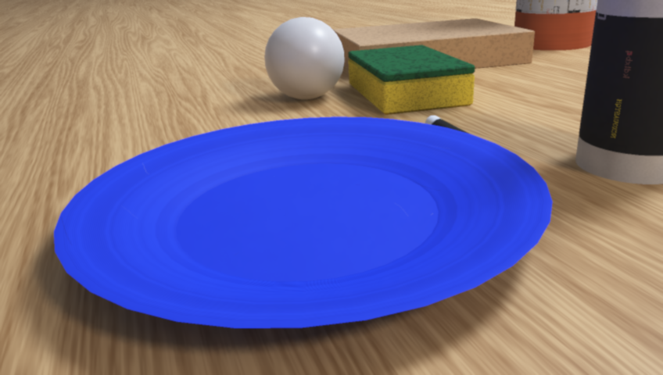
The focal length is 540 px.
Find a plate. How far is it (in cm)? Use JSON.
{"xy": [302, 222], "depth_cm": 23.8}
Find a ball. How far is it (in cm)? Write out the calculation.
Position in the image: (304, 58)
Edges: (304, 17), (304, 98)
Apparent size = 98 − 17 = 81 px
True size ≈ 6.4 cm
Depth = focal length × true size / apparent size = 540 × 6.4 / 81 = 42.7 cm
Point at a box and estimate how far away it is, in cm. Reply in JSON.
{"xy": [448, 39], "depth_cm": 52.1}
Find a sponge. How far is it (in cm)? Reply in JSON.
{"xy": [411, 79], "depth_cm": 39.5}
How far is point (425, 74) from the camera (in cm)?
39.5
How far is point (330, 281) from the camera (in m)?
0.191
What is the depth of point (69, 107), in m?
0.476
